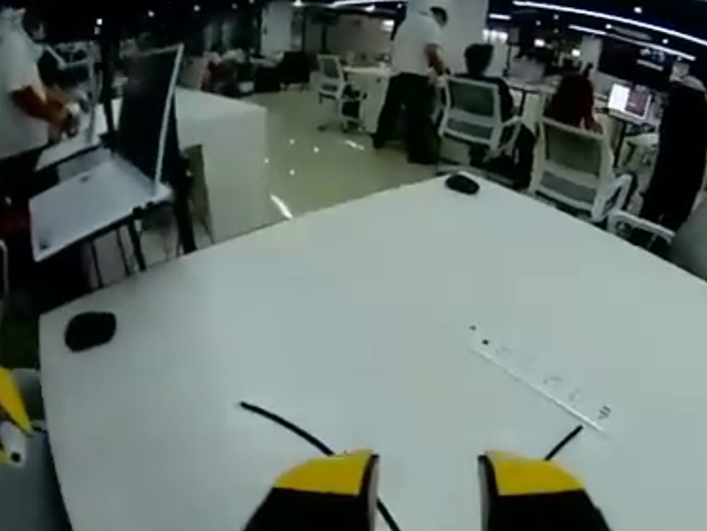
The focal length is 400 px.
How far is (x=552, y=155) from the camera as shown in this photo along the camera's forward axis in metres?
2.07

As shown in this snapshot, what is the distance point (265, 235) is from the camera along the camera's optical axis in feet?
2.67

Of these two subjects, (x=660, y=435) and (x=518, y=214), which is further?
(x=518, y=214)

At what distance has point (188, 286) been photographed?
0.66m

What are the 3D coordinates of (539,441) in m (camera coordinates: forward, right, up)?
(0.388, 0.207, -0.204)

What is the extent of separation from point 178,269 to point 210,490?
454 millimetres

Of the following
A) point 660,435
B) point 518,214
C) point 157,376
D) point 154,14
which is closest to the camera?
point 660,435

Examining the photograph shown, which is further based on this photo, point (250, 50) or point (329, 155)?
point (250, 50)

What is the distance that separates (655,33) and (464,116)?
4.15 m

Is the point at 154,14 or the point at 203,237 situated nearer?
the point at 203,237

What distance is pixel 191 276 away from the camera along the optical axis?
68.1 centimetres

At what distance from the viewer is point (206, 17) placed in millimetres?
5085

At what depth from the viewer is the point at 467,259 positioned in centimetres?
73.3

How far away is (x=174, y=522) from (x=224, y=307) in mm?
351

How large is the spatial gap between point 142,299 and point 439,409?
0.52m

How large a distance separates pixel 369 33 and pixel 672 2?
4.55 m

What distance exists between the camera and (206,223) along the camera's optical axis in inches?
86.09

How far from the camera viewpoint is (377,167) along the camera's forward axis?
363.8cm

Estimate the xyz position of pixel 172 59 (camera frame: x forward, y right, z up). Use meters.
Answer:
(0.537, -0.308, 0.327)

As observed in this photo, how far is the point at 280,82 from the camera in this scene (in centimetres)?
581.0

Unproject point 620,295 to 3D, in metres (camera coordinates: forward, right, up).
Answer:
(0.628, 0.502, -0.055)

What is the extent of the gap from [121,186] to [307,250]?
1.305 ft

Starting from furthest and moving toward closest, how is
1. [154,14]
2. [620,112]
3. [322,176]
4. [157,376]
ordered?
[154,14] > [322,176] > [620,112] > [157,376]
